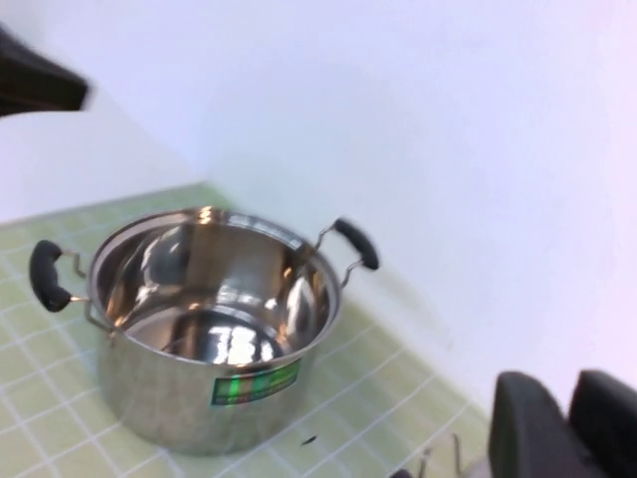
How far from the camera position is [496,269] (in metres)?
0.59

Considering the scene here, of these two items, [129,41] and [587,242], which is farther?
[129,41]

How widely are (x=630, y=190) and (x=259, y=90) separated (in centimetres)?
46.9

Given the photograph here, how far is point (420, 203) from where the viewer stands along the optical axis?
642 mm

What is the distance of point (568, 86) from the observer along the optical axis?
0.49 metres

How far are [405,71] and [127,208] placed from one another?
17.12 inches

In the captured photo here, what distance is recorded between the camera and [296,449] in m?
0.58

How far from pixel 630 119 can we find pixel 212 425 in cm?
41.8

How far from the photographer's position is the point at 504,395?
0.351ft

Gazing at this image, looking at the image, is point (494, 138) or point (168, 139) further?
point (168, 139)

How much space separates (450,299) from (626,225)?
20.3 cm

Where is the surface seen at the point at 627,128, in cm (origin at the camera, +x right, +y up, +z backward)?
(24.0, 9.5, -47.1)

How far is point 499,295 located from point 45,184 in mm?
617

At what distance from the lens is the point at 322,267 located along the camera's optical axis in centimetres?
60.5

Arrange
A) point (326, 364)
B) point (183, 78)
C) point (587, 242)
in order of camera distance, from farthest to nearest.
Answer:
point (183, 78), point (326, 364), point (587, 242)

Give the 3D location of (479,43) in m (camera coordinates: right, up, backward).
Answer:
(0.145, 0.186, -0.541)

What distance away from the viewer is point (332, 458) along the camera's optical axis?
22.81 inches

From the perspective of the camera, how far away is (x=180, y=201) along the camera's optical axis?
87.9 cm

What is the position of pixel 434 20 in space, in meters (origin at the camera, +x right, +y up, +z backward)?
(0.110, 0.216, -0.567)

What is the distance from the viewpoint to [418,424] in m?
0.64

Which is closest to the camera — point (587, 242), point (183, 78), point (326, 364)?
point (587, 242)

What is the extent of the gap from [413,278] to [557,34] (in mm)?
293
